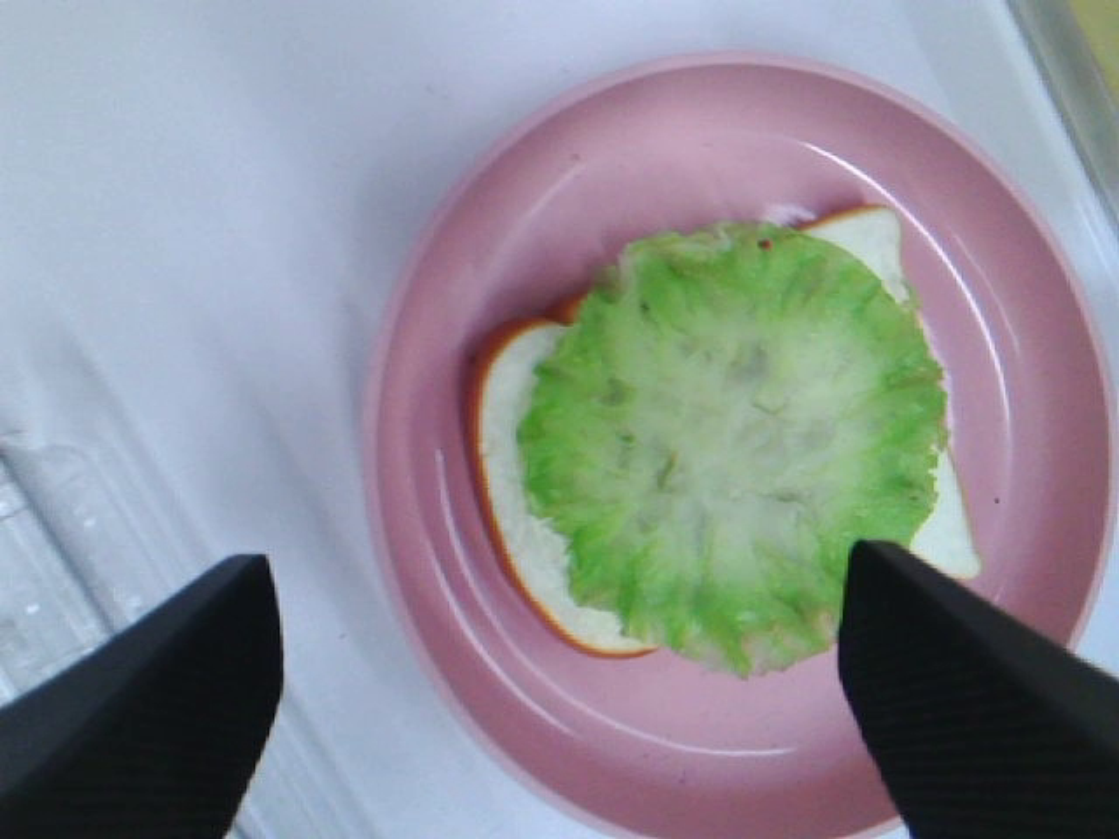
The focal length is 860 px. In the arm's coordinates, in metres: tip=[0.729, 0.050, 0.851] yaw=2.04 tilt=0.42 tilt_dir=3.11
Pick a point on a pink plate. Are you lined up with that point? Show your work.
Pink plate: at (654, 743)
Going straight down, the gripper lands at: (457, 500)
Gap right in the picture ≈ 0.057 m
Gap up in the picture ≈ -0.069 m
Picture right, in the arm's axes = (cos(yaw), sin(yaw)) = (cos(2.04), sin(2.04)) = (-0.452, 0.892)
Picture up, in the arm's axes = (-sin(yaw), cos(yaw)) = (-0.892, -0.452)
Move = gap right * picture right + gap up * picture up = 0.057 * (-0.452, 0.892) + (-0.069) * (-0.892, -0.452) = (0.036, 0.082) m
New position = tip + move = (0.729, 0.050) + (0.036, 0.082) = (0.765, 0.132) m
Distance to move = sqrt(0.036^2 + 0.082^2) = 0.090 m
Lined up (within 0.02 m)? 0.090 >= 0.02, so no
